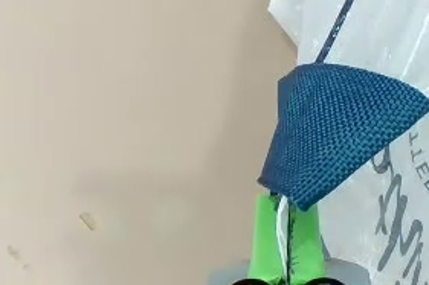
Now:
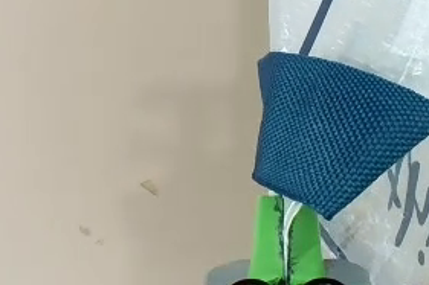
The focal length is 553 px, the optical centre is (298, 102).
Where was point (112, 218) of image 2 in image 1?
[47, 247]
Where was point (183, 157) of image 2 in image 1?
[132, 197]
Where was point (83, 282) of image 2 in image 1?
out of view
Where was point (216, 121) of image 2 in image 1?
[171, 166]
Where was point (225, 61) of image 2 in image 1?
[190, 108]
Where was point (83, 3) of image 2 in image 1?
[61, 25]
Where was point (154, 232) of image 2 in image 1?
[88, 269]
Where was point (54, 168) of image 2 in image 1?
out of view
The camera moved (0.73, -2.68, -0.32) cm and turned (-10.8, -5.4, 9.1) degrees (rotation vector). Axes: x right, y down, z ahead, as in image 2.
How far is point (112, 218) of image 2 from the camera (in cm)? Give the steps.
Same point in image 1: (47, 247)
Lens distortion: too large to triangulate
Depth by eye ≈ 35.8 cm
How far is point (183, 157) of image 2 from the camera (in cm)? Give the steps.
Same point in image 1: (132, 197)
Lens distortion: too large to triangulate
Depth by eye ≈ 35.4 cm
